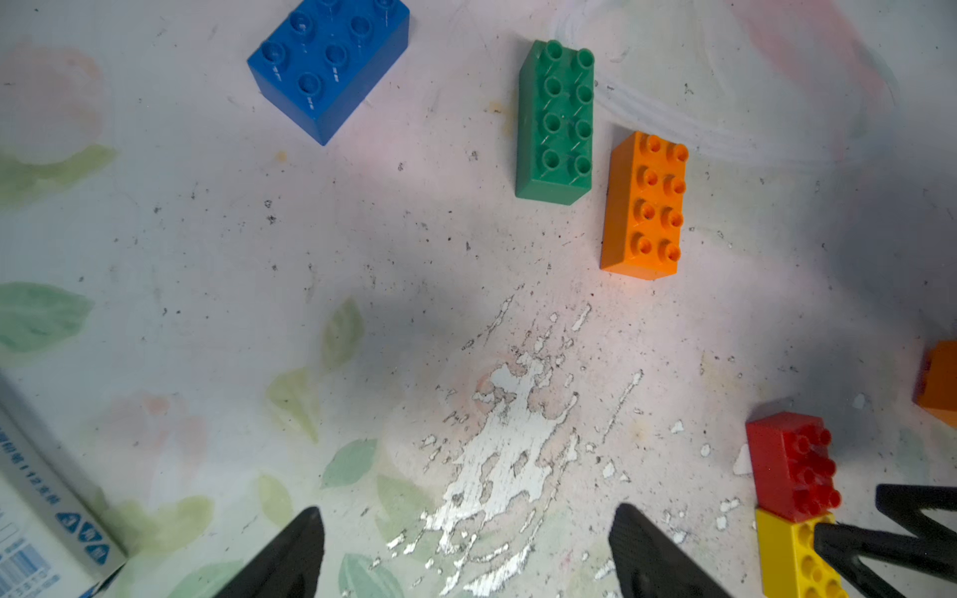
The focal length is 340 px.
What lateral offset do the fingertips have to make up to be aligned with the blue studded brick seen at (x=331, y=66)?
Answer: 0.054 metres left
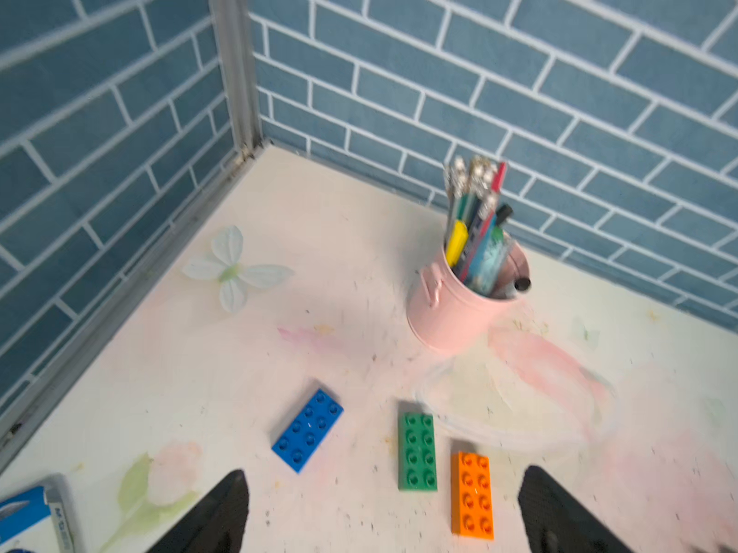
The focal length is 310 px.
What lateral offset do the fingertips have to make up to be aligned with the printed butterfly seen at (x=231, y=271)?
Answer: 0.187 metres left
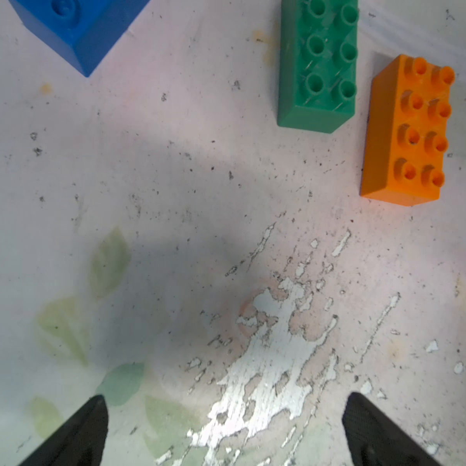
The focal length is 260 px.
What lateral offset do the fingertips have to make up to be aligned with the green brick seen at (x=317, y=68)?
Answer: 0.043 metres right
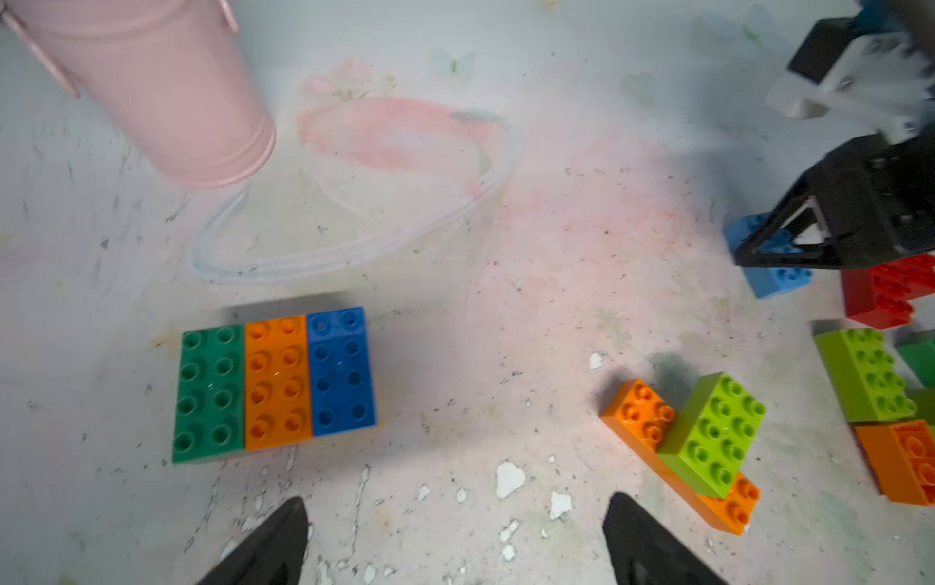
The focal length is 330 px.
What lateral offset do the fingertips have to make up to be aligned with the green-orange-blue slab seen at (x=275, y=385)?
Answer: 0.097 metres left
